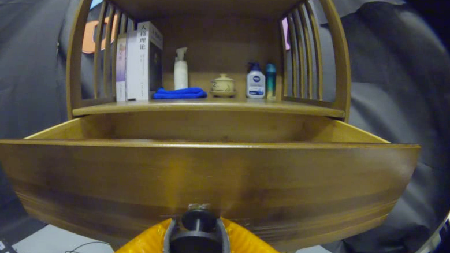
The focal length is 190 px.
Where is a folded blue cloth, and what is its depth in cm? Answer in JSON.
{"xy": [179, 93], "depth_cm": 47.7}
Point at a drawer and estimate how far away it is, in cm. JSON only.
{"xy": [205, 179], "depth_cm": 13.3}
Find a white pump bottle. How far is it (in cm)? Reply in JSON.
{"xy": [181, 69], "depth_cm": 54.6}
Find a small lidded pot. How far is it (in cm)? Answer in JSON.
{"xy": [223, 85], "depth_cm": 52.5}
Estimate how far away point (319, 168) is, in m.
0.130
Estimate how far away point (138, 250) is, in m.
0.087
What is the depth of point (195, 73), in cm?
59.3
